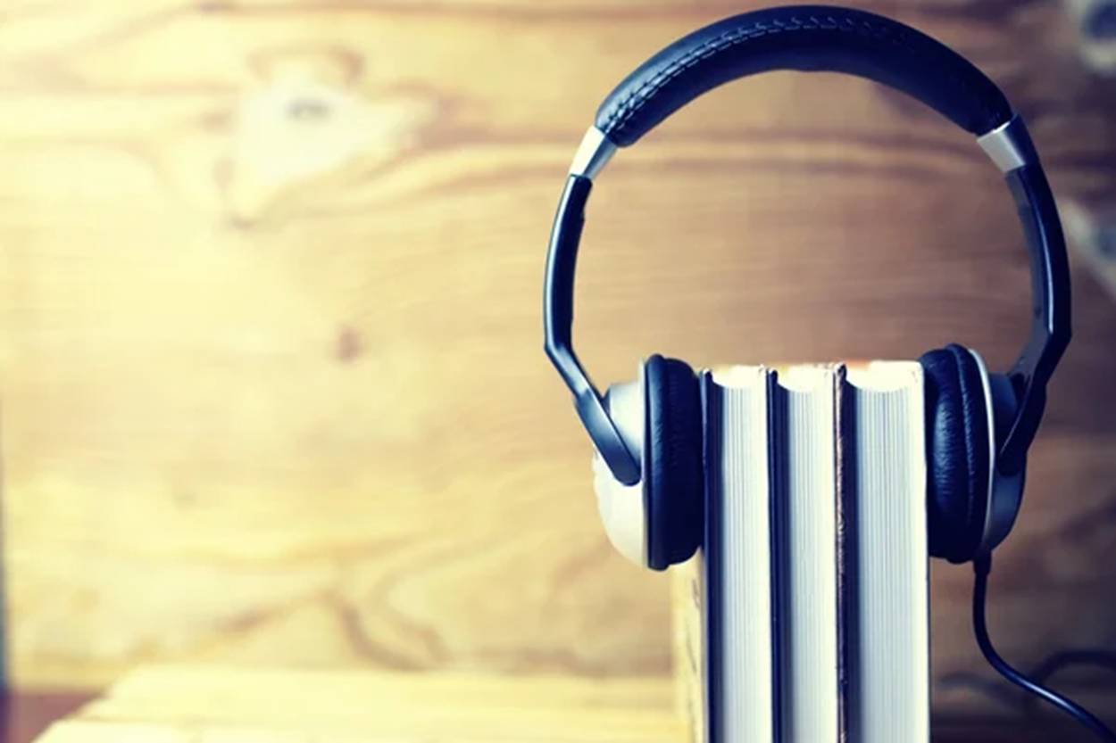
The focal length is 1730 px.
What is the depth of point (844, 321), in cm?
76.2
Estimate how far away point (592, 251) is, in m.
0.769
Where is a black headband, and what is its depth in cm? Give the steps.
Location: (825, 54)
Endpoints: (575, 157), (1048, 189)
Span in pixels = √((1048 − 575)² + (189 − 157)²) = 474 px
Physical span ≈ 16.0 cm
Distance = focal length × physical span ÷ span in pixels = 1730 × 16.0 ÷ 474 = 58.4 cm
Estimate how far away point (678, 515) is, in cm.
57.1
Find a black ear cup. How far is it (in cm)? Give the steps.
Location: (672, 462)
Endpoints: (672, 359), (674, 563)
Span in pixels = √((674 − 672)² + (563 − 359)²) = 204 px
Physical span ≈ 6.7 cm
Distance = focal length × physical span ÷ span in pixels = 1730 × 6.7 ÷ 204 = 56.8 cm
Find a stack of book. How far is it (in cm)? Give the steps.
Location: (811, 559)
Endpoints: (800, 739), (820, 368)
Span in pixels = √((820 − 800)² + (739 − 368)²) = 372 px
Physical span ≈ 12.3 cm
Distance = focal length × physical span ÷ span in pixels = 1730 × 12.3 ÷ 372 = 57.2 cm
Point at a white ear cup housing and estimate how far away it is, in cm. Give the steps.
Location: (615, 492)
Endpoints: (628, 559), (639, 367)
Span in pixels = √((639 − 628)² + (559 − 367)²) = 192 px
Physical span ≈ 6.5 cm
Distance = focal length × physical span ÷ span in pixels = 1730 × 6.5 ÷ 192 = 58.6 cm
